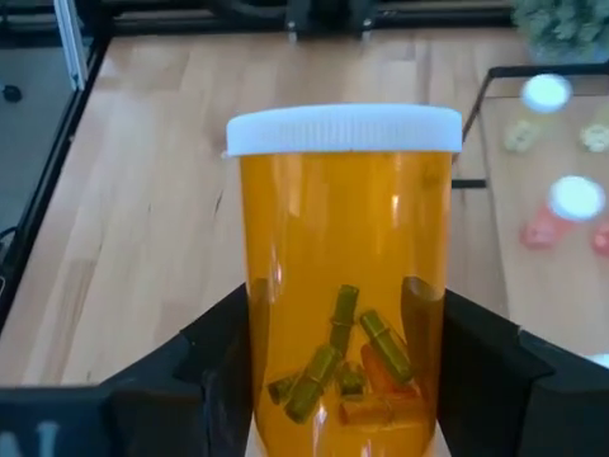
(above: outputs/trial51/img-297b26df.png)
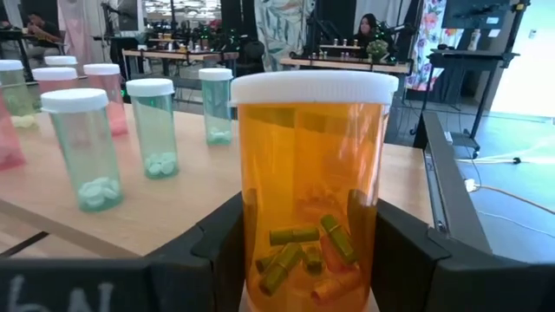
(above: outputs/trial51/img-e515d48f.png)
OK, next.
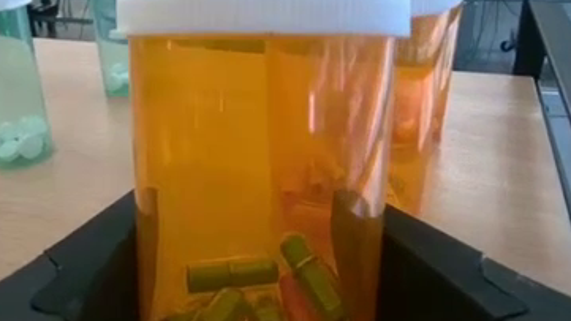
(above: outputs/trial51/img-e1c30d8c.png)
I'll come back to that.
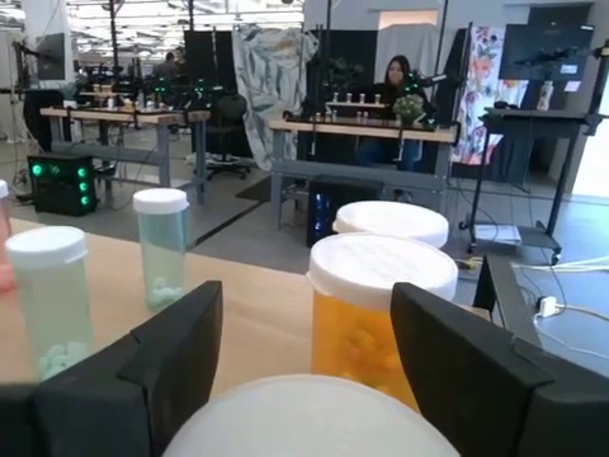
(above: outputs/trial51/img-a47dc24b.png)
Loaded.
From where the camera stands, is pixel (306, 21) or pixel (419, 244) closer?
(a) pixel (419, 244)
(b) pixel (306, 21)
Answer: (a)
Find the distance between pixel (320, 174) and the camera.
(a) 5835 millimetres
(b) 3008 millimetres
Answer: (b)
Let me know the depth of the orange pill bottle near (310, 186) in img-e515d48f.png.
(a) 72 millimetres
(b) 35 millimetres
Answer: (a)
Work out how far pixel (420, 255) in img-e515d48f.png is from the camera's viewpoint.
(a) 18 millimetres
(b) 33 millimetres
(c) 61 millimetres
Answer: (c)
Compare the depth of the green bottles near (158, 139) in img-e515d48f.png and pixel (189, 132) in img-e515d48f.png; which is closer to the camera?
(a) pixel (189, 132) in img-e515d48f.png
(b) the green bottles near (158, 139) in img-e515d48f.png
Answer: (b)
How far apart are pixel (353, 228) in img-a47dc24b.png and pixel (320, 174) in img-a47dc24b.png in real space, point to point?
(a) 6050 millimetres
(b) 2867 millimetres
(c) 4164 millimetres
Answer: (b)
